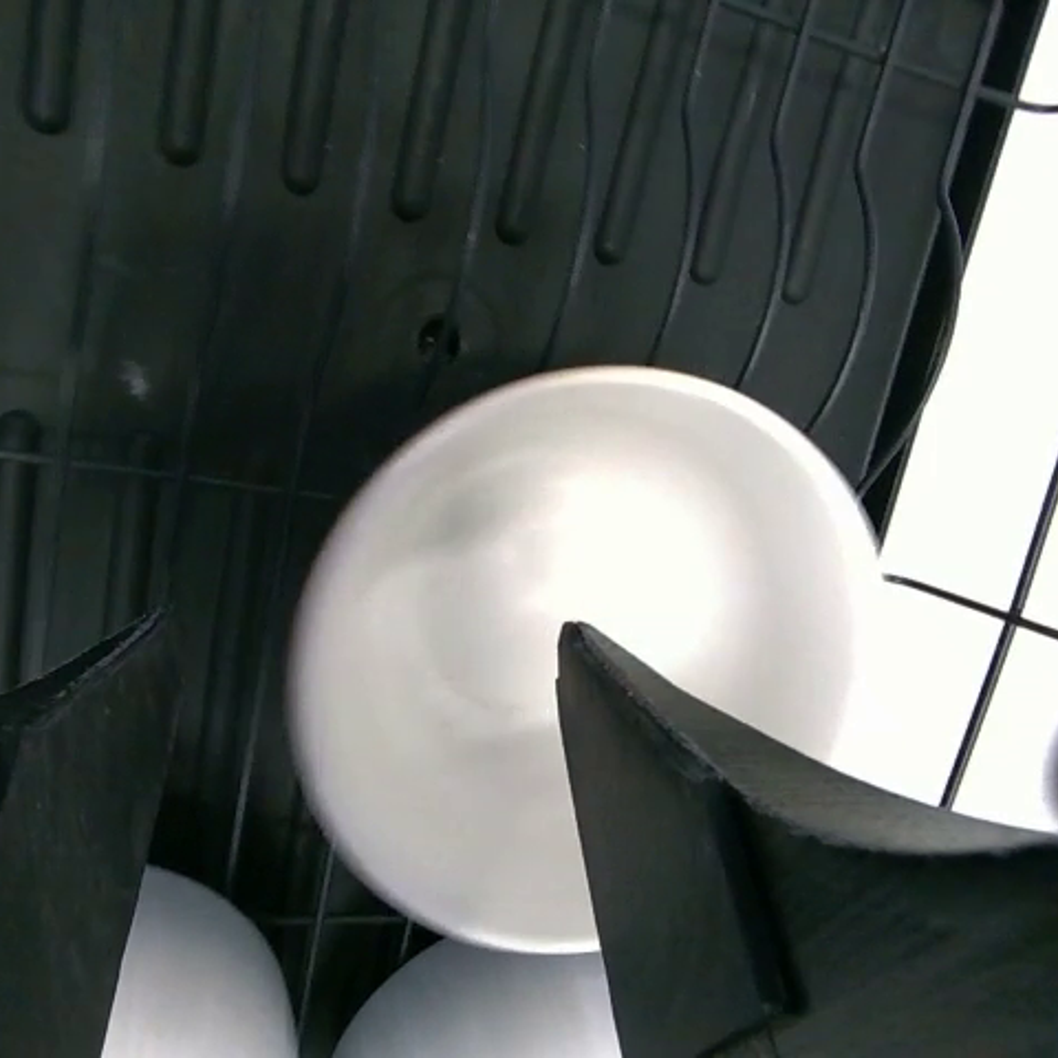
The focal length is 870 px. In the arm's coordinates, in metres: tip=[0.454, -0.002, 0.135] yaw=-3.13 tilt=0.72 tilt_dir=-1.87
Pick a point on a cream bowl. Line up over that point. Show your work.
Cream bowl: at (497, 585)
Spot straight below the gripper: (358, 619)
Gap right in the picture ≈ 0.036 m
Gap up in the picture ≈ -0.001 m
Picture right, in the arm's axes = (cos(yaw), sin(yaw)) = (cos(-3.13), sin(-3.13)) = (-1.000, -0.012)
Picture up, in the arm's axes = (-sin(yaw), cos(yaw)) = (0.012, -1.000)
Move = gap right × picture right + gap up × picture up = 0.036 × (-1.000, -0.012) + (-0.001) × (0.012, -1.000) = (-0.036, 0.001) m
Goal = tip + move = (0.454, -0.002) + (-0.036, 0.001) = (0.418, -0.001) m
Distance to move = √((-0.036)² + 0.001²) = 0.036 m
Already lined up (within 0.02 m)? 0.036 ≥ 0.02, so no
